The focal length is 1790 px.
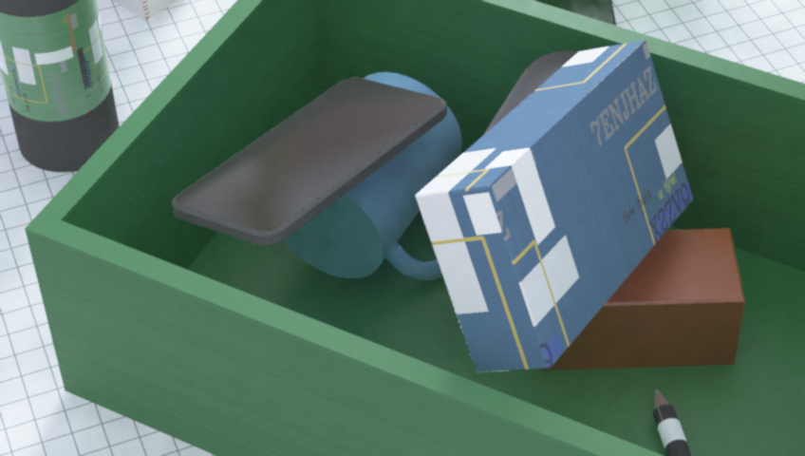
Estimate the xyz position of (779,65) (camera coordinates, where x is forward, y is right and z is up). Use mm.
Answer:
(1091, 230, 99)

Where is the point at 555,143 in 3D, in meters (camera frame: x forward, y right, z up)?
(0.799, 0.069, 0.038)

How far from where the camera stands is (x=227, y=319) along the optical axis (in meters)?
0.806

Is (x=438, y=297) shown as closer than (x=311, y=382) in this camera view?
No

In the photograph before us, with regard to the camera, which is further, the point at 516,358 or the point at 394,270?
the point at 394,270

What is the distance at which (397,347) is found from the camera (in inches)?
36.83

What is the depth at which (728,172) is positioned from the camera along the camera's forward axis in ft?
3.103

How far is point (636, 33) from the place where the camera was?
3.043 feet

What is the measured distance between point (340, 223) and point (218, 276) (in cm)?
9.1

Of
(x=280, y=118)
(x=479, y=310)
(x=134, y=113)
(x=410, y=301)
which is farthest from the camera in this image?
(x=280, y=118)

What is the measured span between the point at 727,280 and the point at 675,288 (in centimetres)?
2.7

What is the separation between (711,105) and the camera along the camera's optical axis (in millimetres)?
921

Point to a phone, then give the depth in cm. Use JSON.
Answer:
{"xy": [308, 161], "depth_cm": 88.5}

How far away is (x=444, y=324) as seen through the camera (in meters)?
0.946

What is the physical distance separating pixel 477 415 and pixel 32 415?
0.878 feet

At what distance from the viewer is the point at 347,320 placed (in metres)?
0.949

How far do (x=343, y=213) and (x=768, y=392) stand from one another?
9.25 inches

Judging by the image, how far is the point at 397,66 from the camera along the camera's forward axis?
101.5 cm
